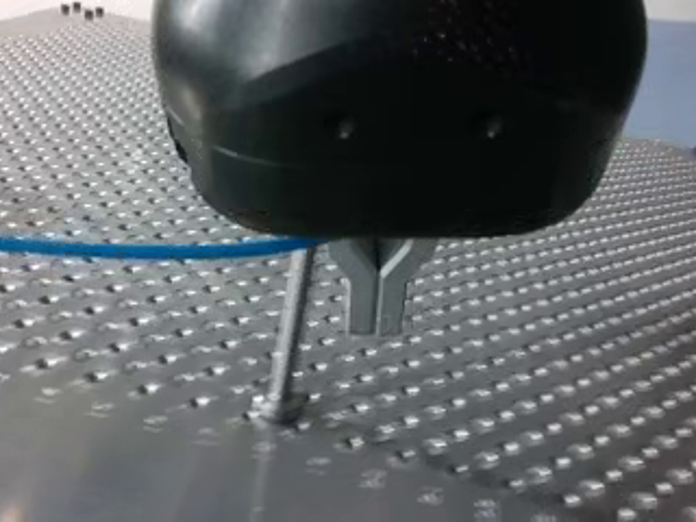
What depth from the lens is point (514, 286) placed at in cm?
38.8

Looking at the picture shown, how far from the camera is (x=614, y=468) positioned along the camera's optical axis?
263 mm

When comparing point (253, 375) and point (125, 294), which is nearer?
point (253, 375)

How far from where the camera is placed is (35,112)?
1.575ft

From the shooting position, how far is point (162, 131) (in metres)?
0.496

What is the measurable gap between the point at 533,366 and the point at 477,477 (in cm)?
9.0

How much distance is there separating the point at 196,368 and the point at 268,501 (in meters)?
0.071

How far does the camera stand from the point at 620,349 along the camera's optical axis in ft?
1.142

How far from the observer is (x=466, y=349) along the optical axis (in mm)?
317

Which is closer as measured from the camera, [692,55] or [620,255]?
[620,255]

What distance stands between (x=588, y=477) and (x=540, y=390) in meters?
0.051

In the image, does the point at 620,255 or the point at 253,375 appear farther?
the point at 620,255

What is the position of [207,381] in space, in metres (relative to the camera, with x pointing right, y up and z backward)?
(-0.055, -0.047, -0.257)

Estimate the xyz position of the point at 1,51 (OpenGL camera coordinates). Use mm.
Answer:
(-314, 190, -594)

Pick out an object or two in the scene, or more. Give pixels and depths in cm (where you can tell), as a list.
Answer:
- cable (75, 249)
- post (290, 327): 23.3 cm
- tabletop (560, 359): 32.7 cm

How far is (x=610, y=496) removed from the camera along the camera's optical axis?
24.8cm

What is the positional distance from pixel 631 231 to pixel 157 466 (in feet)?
1.370

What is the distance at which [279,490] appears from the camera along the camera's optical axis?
0.217 metres
